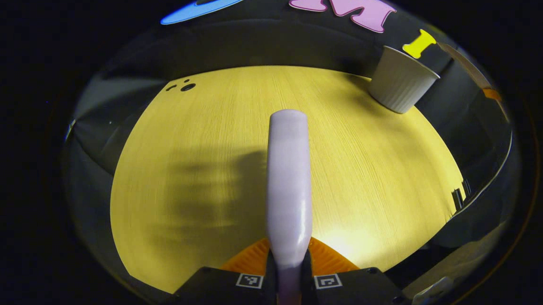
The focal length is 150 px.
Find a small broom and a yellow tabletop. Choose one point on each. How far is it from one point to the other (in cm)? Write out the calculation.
Small broom: pixel (289, 184), depth ≈ 11.2 cm
Yellow tabletop: pixel (183, 151), depth ≈ 24.6 cm
Offset in the image plane ≈ 21.2 cm
Depth offset = 24.6 - 11.2 = 13.4 cm
Straight-line distance = sqrt(offset in the image plane^2 + depth offset^2) = sqrt(21.2^2 + 13.4^2) = 25.1 cm
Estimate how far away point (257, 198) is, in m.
0.22
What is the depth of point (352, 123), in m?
0.33
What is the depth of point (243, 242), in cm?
18.7
